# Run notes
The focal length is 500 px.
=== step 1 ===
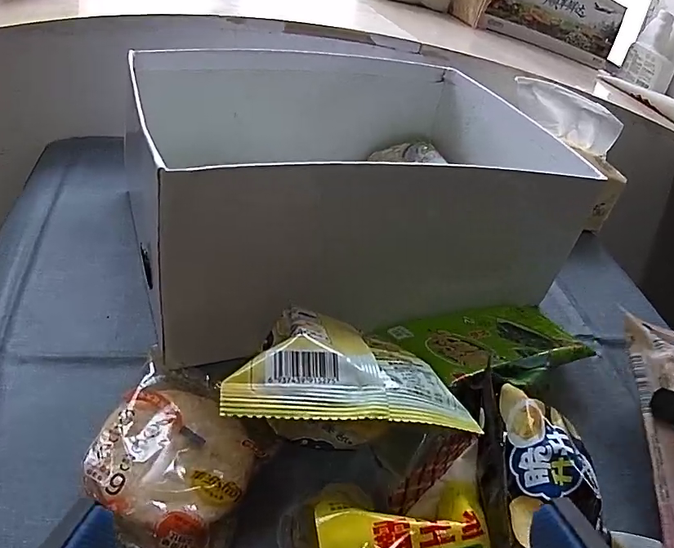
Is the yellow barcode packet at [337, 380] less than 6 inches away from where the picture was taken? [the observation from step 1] no
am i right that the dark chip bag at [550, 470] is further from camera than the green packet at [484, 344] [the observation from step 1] no
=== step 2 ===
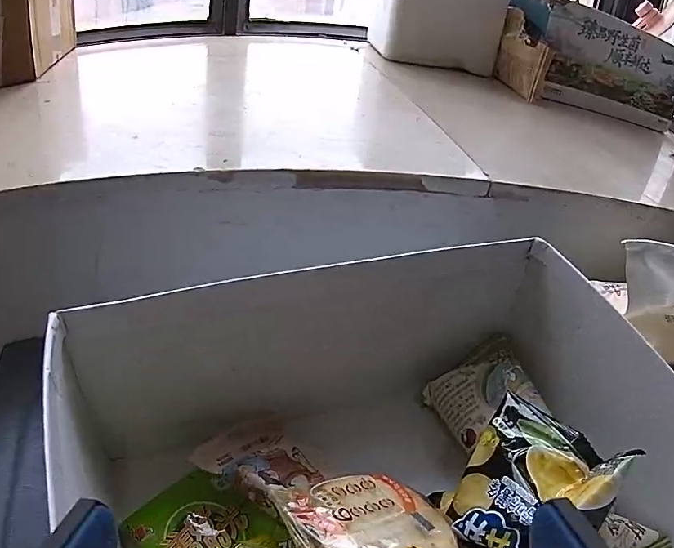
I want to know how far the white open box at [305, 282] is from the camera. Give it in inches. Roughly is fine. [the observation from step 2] approximately 10 inches
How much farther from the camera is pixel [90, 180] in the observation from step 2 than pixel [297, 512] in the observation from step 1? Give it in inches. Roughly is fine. 3 inches
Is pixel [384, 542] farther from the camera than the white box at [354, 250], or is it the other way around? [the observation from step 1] the white box at [354, 250]
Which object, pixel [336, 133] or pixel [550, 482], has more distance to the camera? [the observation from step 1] pixel [336, 133]
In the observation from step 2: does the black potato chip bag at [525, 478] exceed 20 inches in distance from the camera no
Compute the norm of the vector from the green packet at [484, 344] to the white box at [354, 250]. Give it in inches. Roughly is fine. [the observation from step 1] approximately 4 inches
